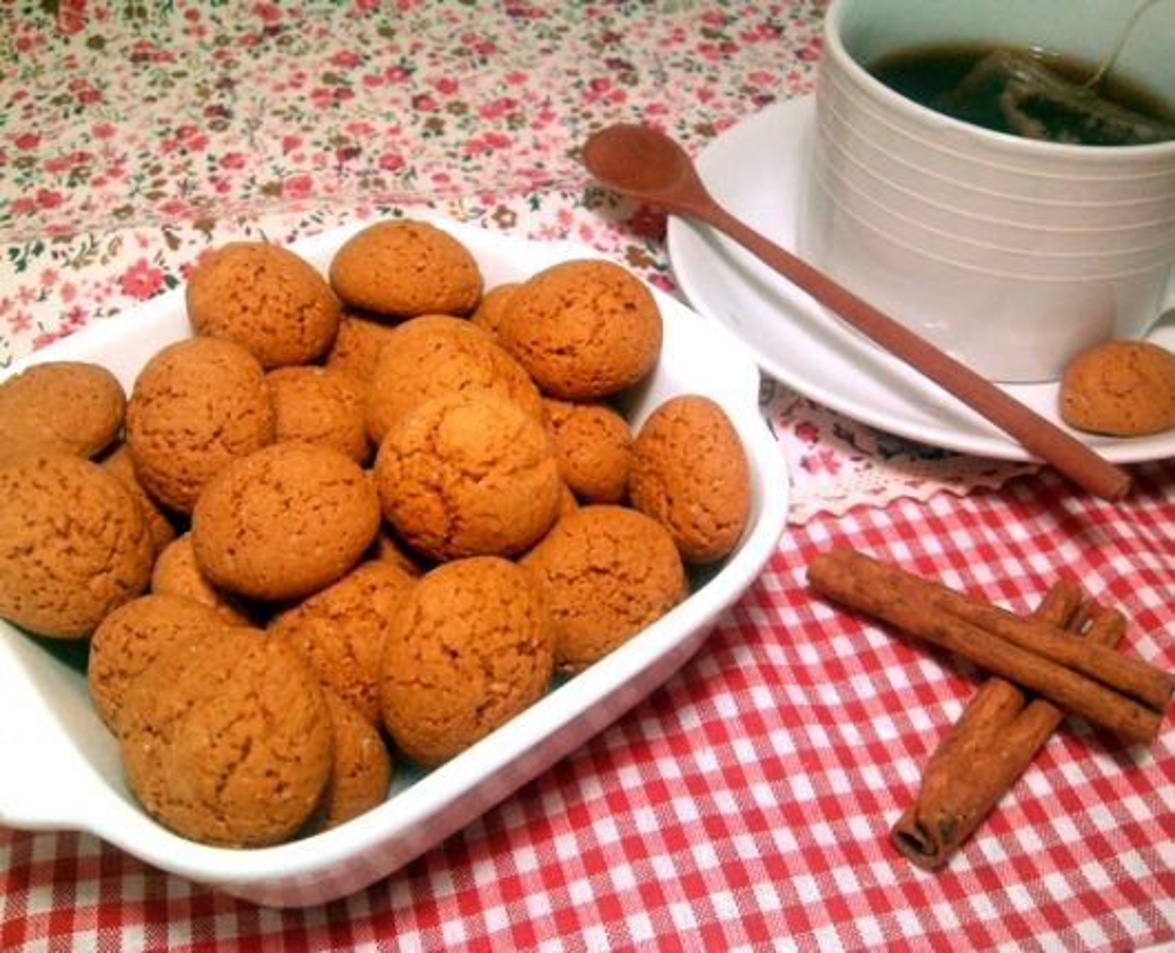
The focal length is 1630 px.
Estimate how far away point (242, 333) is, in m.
0.338
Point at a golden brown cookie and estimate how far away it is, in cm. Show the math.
Location: (227, 739)
Opposite edges: (174, 646), (284, 838)
Apparent size = √((284 - 174)² + (838 - 646)²) = 221 px
Actual size ≈ 3.8 cm
Depth = focal length · actual size / apparent size = 1630 · 3.8 / 221 = 28.0 cm
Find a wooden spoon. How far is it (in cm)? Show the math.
Location: (690, 196)
Opposite edges: (597, 134), (1125, 493)
Apparent size = √((1125 - 597)² + (493 - 134)²) = 638 px
Actual size ≈ 15.9 cm
Depth = focal length · actual size / apparent size = 1630 · 15.9 / 638 = 40.6 cm
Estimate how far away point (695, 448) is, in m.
0.320
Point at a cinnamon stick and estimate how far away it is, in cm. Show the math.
Location: (985, 643)
Opposite edges: (812, 564), (1158, 723)
Apparent size = √((1158 - 812)² + (723 - 564)²) = 381 px
Actual size ≈ 8.2 cm
Depth = focal length · actual size / apparent size = 1630 · 8.2 / 381 = 35.1 cm
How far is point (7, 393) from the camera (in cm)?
32.5
